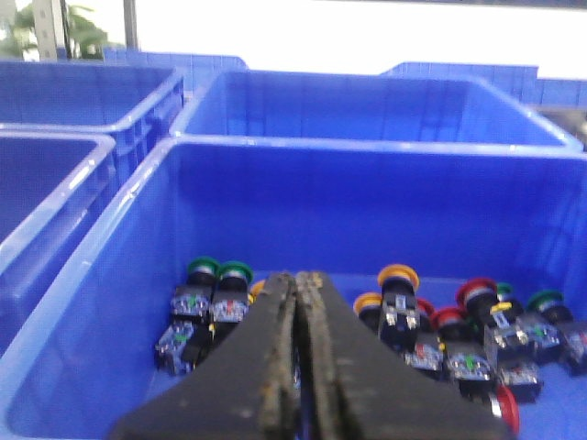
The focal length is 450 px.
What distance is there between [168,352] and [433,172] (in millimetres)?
296

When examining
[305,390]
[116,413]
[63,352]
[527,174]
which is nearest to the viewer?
[305,390]

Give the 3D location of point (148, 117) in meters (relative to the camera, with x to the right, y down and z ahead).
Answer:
(-0.171, -0.096, 0.528)

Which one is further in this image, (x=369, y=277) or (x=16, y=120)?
(x=16, y=120)

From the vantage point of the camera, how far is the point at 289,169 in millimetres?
443

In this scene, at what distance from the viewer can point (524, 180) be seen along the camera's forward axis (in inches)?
17.92

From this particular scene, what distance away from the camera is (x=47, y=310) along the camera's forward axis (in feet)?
0.75

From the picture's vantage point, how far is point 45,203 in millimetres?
319

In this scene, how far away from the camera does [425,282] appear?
1.650ft

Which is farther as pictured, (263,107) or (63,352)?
(263,107)

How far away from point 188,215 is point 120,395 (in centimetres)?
18.9

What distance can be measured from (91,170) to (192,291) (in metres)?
0.14

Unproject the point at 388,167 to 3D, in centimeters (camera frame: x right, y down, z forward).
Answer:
(9.3, -3.2, 44.4)

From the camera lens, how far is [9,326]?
262 mm

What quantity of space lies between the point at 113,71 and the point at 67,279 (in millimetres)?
526

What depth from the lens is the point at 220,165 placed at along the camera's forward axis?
0.44 m

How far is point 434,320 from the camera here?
0.43m

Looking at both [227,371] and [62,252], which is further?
[62,252]

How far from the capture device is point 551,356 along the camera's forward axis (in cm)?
40.9

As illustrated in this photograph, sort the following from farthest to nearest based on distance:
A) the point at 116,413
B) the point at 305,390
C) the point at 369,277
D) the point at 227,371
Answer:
1. the point at 369,277
2. the point at 116,413
3. the point at 305,390
4. the point at 227,371

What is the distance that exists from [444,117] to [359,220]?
1.194 feet

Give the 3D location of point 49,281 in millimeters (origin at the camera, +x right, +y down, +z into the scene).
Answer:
(-159, 53, 294)

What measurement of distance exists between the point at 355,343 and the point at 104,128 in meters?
0.42
